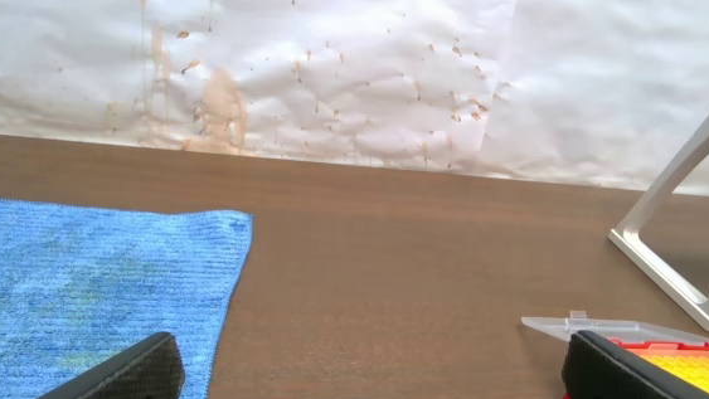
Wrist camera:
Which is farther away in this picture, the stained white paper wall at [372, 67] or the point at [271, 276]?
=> The stained white paper wall at [372, 67] is farther.
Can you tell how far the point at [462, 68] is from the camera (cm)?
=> That's 58.5 centimeters.
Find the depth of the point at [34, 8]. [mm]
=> Estimated at 516 millimeters.
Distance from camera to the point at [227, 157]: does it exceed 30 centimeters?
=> Yes
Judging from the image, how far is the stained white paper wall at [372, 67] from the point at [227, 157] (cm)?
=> It's about 24.5 centimeters.
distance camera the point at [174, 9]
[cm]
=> Maybe 52.7 centimeters.
